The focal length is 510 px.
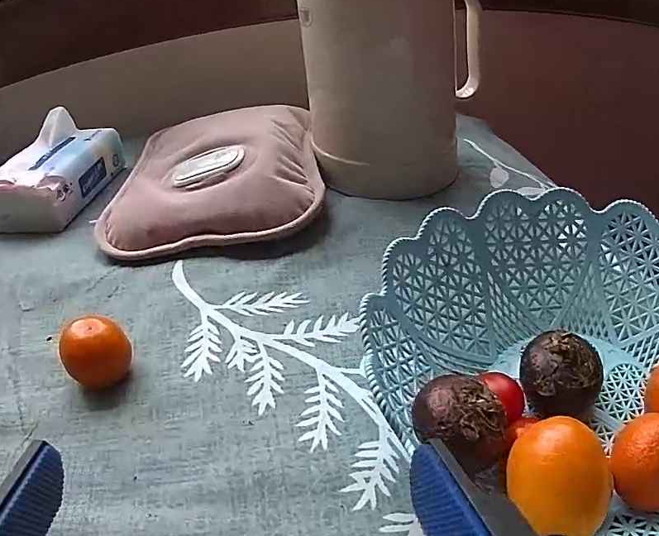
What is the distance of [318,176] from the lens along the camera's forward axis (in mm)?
381

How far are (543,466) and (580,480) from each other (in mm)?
14

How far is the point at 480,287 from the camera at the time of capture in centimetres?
26.4

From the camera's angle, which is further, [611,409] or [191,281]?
[191,281]

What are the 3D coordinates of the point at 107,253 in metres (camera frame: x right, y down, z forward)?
(-0.154, -0.012, 0.333)

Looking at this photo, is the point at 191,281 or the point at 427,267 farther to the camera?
the point at 191,281

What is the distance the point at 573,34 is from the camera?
623 mm

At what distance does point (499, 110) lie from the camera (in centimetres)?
66.5

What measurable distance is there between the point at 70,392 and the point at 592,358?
26.3 centimetres

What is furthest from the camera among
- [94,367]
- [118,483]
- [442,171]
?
[442,171]

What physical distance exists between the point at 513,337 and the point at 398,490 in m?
0.110

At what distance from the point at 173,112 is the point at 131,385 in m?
0.435

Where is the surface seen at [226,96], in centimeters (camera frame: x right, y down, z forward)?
(-12.0, -21.2, 59.0)

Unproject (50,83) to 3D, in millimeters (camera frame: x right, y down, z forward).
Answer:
(-332, -240, 532)

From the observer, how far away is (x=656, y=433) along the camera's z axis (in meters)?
0.160

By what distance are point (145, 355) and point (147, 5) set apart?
0.451m

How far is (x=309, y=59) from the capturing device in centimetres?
37.7

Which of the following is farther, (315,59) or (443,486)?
(315,59)

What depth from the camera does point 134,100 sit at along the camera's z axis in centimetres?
56.9

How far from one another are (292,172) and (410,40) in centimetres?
13.2

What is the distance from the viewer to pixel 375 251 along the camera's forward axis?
330 mm

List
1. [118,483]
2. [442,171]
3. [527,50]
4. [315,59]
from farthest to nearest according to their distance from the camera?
[527,50] > [442,171] > [315,59] > [118,483]

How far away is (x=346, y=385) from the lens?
0.790 feet
